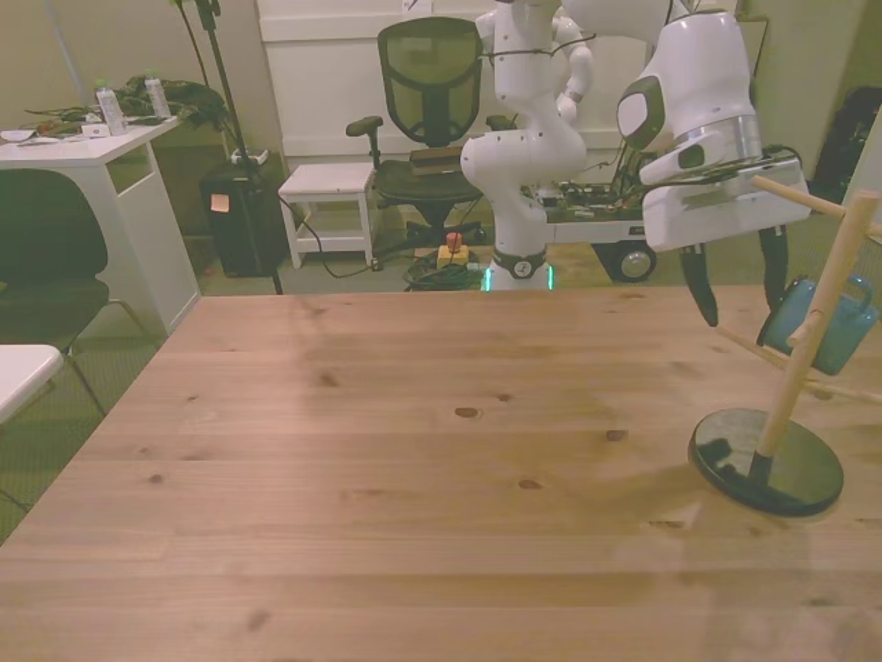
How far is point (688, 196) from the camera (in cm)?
60.9
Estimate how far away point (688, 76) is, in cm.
59.7
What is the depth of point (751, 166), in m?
0.613
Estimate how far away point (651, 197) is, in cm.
61.5
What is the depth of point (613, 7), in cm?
74.8
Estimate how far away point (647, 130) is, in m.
0.668
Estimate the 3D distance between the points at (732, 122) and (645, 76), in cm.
13.2
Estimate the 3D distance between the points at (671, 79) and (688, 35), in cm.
4.5
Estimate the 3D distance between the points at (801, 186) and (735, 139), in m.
0.116
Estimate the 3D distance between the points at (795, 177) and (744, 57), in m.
0.150
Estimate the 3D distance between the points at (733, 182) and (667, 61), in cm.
15.9
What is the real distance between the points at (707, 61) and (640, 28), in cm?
23.5
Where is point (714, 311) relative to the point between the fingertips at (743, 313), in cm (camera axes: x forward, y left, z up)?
-1.9, 4.4, 0.3
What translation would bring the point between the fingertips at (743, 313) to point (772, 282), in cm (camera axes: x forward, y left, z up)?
-0.1, -3.4, 3.8
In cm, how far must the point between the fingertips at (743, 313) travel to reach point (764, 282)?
5.2
